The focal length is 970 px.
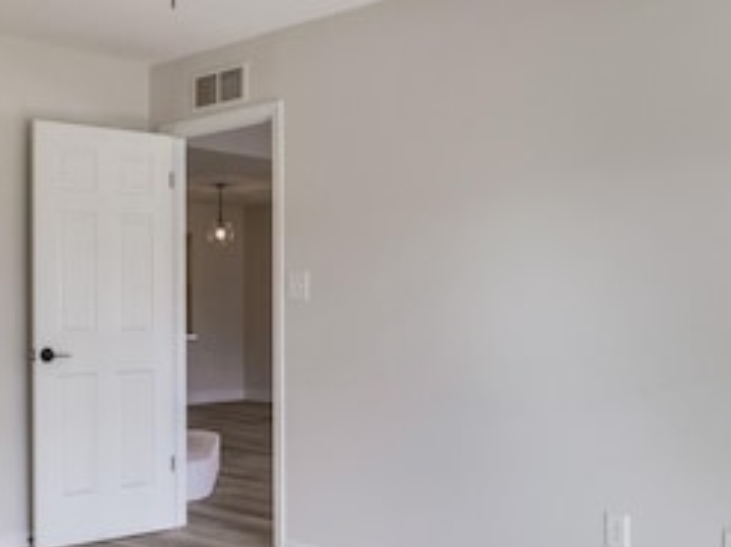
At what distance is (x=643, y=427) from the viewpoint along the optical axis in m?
3.49

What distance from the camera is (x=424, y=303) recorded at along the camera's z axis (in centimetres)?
406

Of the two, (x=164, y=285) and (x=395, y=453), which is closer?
(x=395, y=453)

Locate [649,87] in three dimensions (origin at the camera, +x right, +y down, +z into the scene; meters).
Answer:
(0.95, -0.62, 3.53)

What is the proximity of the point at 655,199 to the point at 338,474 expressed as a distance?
1781mm

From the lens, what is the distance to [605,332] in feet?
11.8

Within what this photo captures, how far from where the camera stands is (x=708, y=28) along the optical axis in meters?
3.42

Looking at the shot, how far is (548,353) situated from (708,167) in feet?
2.76

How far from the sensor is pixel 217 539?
481cm

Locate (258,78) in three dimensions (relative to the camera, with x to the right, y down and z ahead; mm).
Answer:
(-526, -926, 4709)

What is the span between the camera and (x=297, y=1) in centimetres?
423

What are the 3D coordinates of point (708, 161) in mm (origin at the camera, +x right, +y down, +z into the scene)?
(1102, -356, 3399)

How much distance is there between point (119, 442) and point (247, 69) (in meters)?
1.95

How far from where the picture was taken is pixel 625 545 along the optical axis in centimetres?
349

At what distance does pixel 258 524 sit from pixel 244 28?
2.57 meters

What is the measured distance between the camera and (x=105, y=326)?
187 inches

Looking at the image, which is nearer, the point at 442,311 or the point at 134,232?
the point at 442,311

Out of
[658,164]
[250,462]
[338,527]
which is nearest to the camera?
[658,164]

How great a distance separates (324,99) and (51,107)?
4.65ft

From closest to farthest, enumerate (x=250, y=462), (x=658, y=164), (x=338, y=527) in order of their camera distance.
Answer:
1. (x=658, y=164)
2. (x=338, y=527)
3. (x=250, y=462)

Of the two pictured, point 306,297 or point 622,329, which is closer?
point 622,329

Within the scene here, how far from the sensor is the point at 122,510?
15.6ft

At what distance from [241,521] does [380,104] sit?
2.42 metres
